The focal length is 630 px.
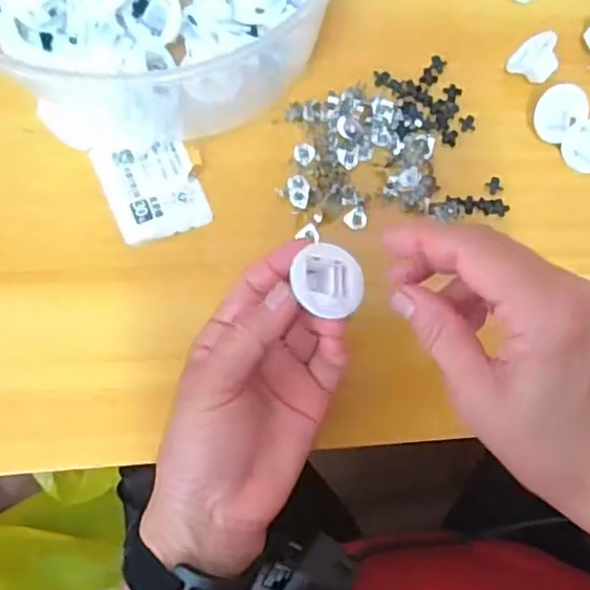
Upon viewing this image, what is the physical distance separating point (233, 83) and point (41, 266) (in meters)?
0.15

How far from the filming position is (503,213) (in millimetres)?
371

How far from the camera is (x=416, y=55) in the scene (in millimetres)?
394

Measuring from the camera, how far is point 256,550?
297 millimetres

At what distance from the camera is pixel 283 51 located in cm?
39.2

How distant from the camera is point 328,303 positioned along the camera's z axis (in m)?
0.28

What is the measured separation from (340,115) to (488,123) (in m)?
0.09

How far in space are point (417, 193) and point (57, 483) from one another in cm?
51.7

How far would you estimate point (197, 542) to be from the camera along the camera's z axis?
28.6 cm

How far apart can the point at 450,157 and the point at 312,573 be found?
250 millimetres

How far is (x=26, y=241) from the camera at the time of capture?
391 millimetres

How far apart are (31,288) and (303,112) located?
17.8 centimetres

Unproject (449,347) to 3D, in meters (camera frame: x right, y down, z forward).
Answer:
(0.063, 0.021, 0.243)

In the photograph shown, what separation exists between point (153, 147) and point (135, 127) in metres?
0.01

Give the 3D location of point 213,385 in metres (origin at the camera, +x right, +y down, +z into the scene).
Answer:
(-0.032, 0.041, 0.283)

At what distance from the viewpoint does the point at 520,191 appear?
37.5 centimetres

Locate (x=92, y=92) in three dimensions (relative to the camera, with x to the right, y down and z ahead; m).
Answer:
(-0.098, -0.102, 0.382)

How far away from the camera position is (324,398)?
1.040 ft
